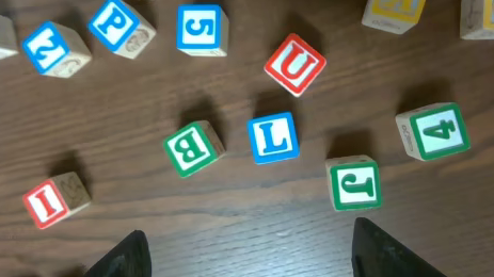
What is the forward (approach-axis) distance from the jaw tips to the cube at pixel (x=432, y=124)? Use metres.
0.125 metres or so.
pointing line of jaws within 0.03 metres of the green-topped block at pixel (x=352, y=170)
Nope
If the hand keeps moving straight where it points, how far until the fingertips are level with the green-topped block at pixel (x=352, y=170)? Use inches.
4.7 inches along the approach axis.
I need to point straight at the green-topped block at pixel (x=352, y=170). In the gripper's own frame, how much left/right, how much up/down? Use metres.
It's 0.071 metres right and 0.047 metres down in the gripper's frame.
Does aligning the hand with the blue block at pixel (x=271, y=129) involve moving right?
Yep
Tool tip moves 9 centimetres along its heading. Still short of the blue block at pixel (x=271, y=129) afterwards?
Yep
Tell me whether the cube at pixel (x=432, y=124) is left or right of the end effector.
My answer: right.
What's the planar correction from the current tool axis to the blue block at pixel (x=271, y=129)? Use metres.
To center the blue block at pixel (x=271, y=129) on the tool axis, the gripper moves 0.019 metres right and 0.025 metres down.
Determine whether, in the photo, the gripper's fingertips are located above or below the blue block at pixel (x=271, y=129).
In the photo, the gripper's fingertips are below the blue block at pixel (x=271, y=129).
